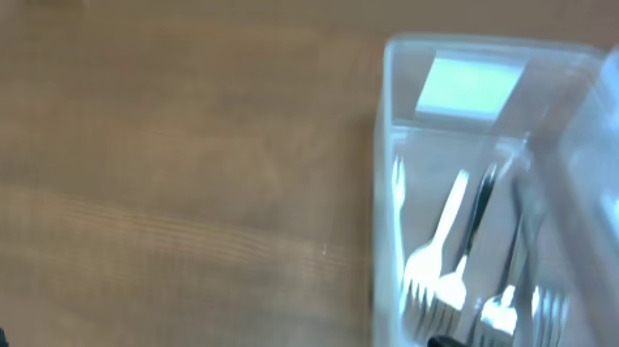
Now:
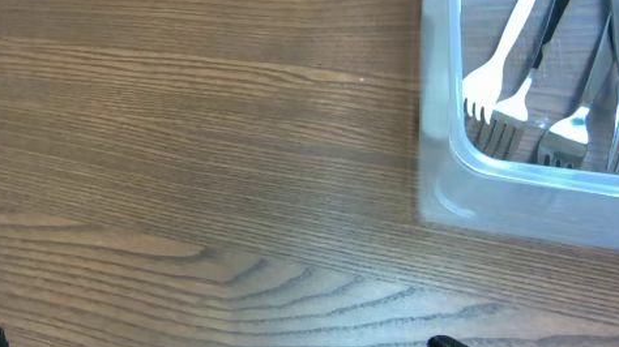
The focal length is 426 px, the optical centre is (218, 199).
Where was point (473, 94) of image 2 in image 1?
[417, 273]
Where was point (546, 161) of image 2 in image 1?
[482, 340]
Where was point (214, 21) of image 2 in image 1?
[199, 189]
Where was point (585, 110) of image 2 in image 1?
[512, 287]
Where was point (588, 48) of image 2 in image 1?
[507, 241]
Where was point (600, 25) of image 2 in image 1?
[515, 223]
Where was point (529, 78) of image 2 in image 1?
[463, 262]
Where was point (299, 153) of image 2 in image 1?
[268, 318]
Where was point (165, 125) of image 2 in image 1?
[149, 283]
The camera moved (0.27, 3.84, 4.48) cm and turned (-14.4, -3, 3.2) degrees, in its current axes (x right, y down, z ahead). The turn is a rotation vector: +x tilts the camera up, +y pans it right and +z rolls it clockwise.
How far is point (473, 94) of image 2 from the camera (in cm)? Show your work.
Same point in image 1: (417, 273)
Lens distortion: small
With the camera's turn undone = (417, 273) rotated by (14.4, 3, -3.2) degrees = (444, 154)
Parallax in y = 154 - 94 = 60 px
Pixels from centre = 154 - 199 = -45 px
Depth = (focal length · move down - pixels from centre · move ahead) / parallax = (426 · 3.84 - (-45) · 4.48) / 60 = (1635.84 - (-201.6)) / 60 = 1837.44 / 60 = 30.6 cm
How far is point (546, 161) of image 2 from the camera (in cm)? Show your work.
Same point in image 1: (482, 340)
Lens distortion: small
With the camera's turn undone = (482, 340) rotated by (14.4, 3, -3.2) degrees = (505, 216)
Parallax in y = 216 - 161 = 55 px
Pixels from centre = 216 - 199 = 17 px
Depth = (focal length · move down - pixels from centre · move ahead) / parallax = (426 · 3.84 - 17 · 4.48) / 55 = (1635.84 - 76.16) / 55 = 1559.68 / 55 = 28.4 cm
